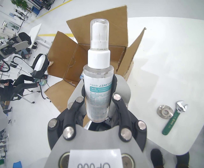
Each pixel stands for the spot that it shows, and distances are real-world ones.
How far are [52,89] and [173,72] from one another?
1.857 feet

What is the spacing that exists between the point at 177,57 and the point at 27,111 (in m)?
3.512

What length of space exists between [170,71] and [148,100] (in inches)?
6.33

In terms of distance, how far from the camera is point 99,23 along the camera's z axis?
0.243 feet

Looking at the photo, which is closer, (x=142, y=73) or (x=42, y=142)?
(x=142, y=73)

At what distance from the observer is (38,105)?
208.1cm

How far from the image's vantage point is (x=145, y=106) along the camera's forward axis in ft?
1.135

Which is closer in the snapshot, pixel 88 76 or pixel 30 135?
pixel 88 76

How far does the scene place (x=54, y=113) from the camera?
166.9 centimetres

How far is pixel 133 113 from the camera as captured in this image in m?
0.367

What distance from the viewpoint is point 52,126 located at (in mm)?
65

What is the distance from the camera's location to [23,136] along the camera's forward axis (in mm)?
2182

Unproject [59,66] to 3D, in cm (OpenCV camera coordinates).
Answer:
(-21.3, -8.0, 41.3)

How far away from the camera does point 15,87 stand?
66.90 inches

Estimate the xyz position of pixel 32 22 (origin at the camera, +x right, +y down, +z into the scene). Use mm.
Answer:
(-3907, -3450, 4148)

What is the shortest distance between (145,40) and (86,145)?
51.3cm

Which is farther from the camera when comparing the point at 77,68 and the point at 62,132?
the point at 77,68
